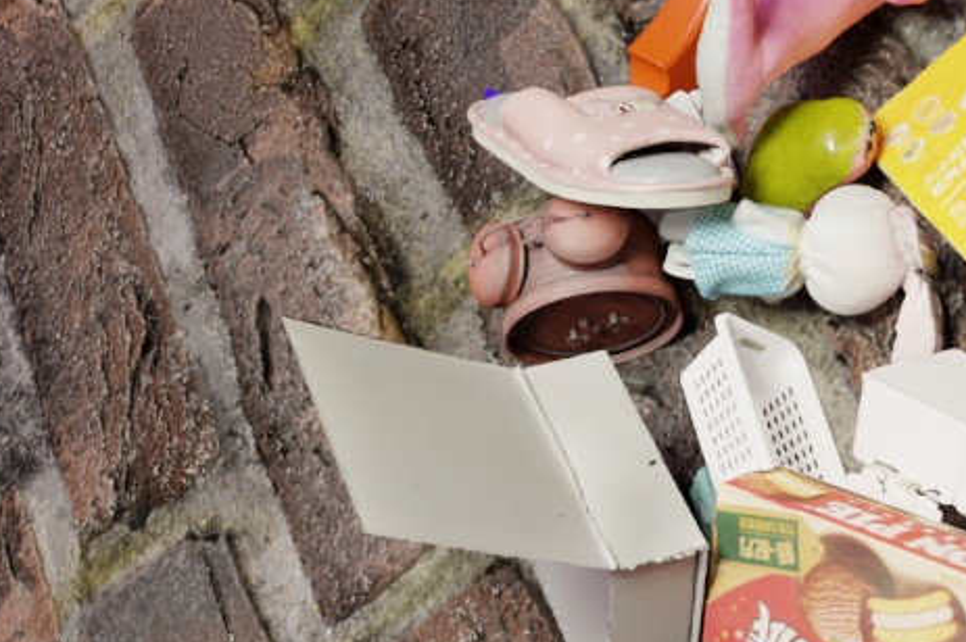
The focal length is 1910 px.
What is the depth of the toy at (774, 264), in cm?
119.6
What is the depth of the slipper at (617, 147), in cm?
122.7
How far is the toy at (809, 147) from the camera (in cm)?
124.0
